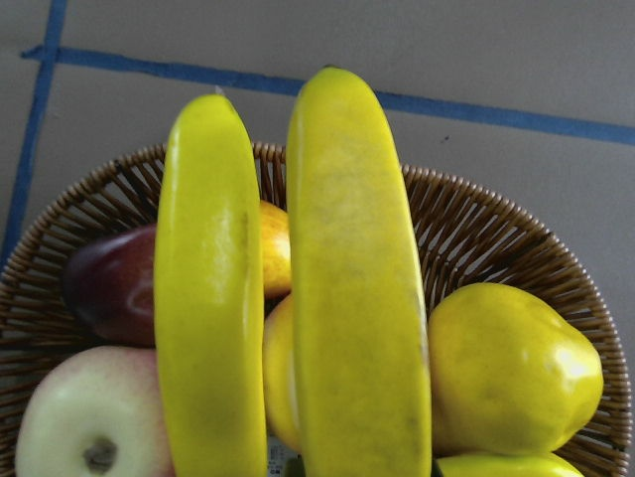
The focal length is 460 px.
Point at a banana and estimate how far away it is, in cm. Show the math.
Position in the image: (360, 345)
Opposite edges: (292, 275), (418, 269)
Size in pixels = √((418 − 292)² + (275 − 269)²) = 126 px
Real size ≈ 3.3 cm
Depth = focal length × real size ÷ size in pixels = 460 × 3.3 ÷ 126 = 12.0 cm
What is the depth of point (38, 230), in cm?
22.5
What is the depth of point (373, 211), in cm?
11.8
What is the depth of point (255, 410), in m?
0.167
